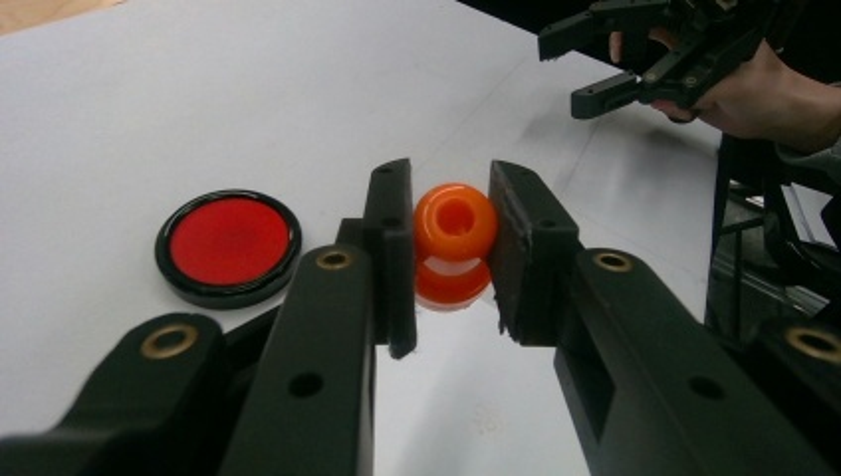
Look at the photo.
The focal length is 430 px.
Camera-to-small orange stamp-like knob range? -> 10.4 centimetres, roughly.
Is the round black-rimmed red disc small enough across to fit a 3 centimetres opening? True or false? -> false
What is the distance between the camera and the round black-rimmed red disc? -> That's 21.5 centimetres.
